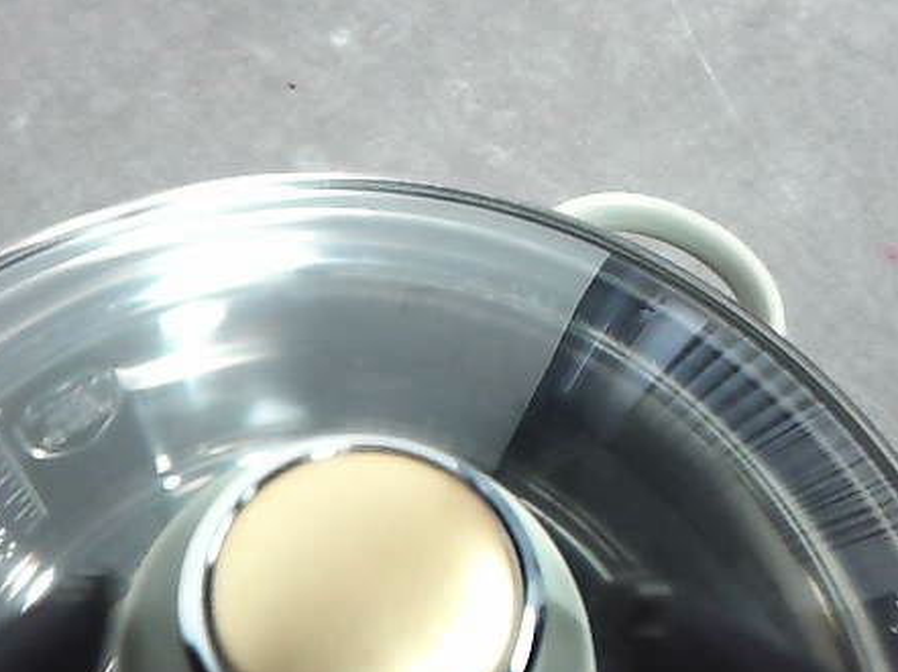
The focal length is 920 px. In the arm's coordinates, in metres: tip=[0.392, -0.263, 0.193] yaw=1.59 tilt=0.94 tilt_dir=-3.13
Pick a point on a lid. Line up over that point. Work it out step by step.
Lid: at (9, 444)
Where the gripper would land: (360, 593)
Error right in the picture ≈ -0.077 m
Error up in the picture ≈ 0.055 m
Picture right, in the arm's axes = (cos(yaw), sin(yaw)) = (cos(1.59), sin(1.59)) = (-0.019, 1.000)
Picture up, in the arm's axes = (-sin(yaw), cos(yaw)) = (-1.000, -0.019)
Move = error right * picture right + error up * picture up = -0.077 * (-0.019, 1.000) + 0.055 * (-1.000, -0.019) = (-0.054, -0.078) m
Target = tip + move = (0.392, -0.263) + (-0.054, -0.078) = (0.338, -0.341) m
Length of the move = sqrt((-0.054)^2 + (-0.078)^2) = 0.095 m
Already lined up (within 0.02 m)? 0.095 >= 0.02, so no
